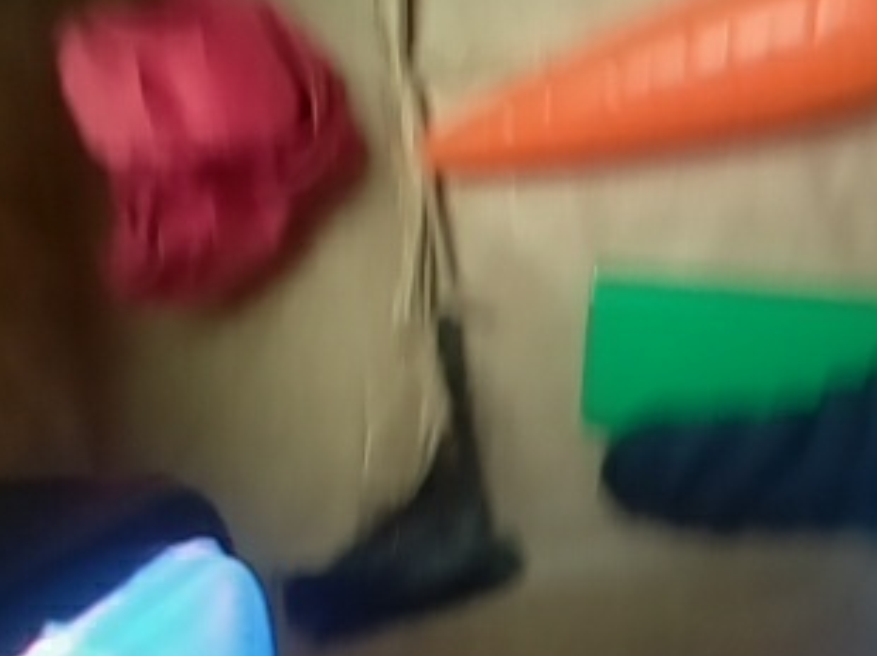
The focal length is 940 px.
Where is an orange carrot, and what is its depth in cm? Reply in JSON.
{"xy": [802, 41], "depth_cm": 16.8}
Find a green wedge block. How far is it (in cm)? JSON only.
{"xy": [677, 346], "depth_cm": 17.6}
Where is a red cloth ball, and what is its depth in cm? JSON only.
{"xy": [216, 125], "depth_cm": 15.0}
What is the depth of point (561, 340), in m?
0.192
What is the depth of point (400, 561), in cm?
19.0
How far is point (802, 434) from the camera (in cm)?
14.8
